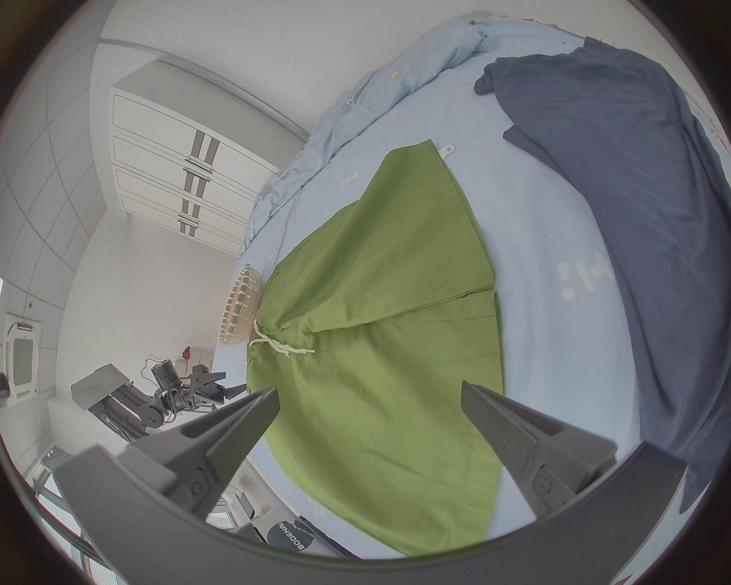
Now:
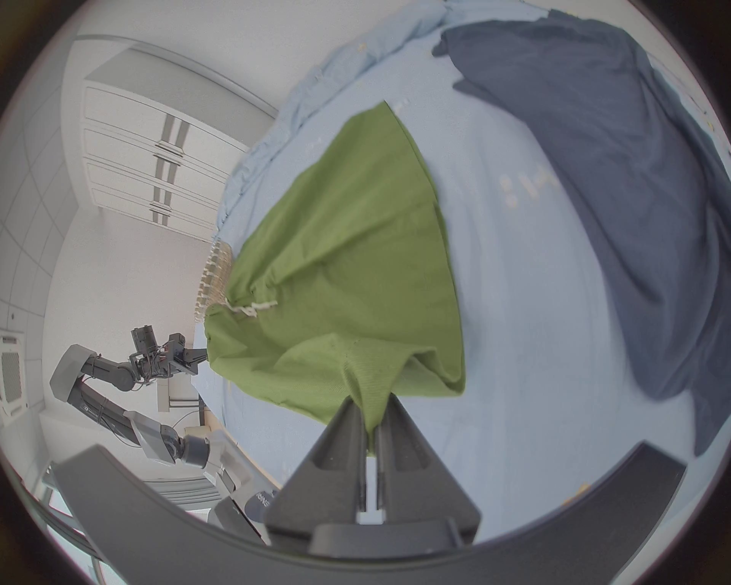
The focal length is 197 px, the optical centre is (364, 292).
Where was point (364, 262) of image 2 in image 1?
[414, 337]
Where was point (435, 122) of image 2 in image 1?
[488, 179]
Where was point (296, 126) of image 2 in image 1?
[329, 154]
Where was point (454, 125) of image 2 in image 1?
[510, 187]
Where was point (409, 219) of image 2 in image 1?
[465, 303]
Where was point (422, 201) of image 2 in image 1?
[479, 284]
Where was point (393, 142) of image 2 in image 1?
[442, 198]
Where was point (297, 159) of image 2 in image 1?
[331, 192]
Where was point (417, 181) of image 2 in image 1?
[474, 258]
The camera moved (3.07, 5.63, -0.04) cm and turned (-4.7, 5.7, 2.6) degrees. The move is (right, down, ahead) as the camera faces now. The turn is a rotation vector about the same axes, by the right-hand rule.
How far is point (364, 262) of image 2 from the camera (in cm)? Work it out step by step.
Match in image 1: (414, 337)
Lens distortion: small
Corrected for the turn = (414, 337) rotated by (4.7, -5.7, -2.6) degrees = (395, 318)
Disparity in y = 318 − 262 = 56 px
Pixels from centre = 318 − 292 = 26 px
Depth = (focal length × move down − pixels from centre × move ahead) ÷ disparity = (197 × 5.63 − 26 × (-0.04)) ÷ 56 = (1109.11 − (-1.04)) ÷ 56 = 1110.15 ÷ 56 = 19.8 cm
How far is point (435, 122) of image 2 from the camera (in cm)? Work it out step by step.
Match in image 1: (488, 179)
Lens distortion: too large to triangulate
Estimated depth ≈ 18.6 cm
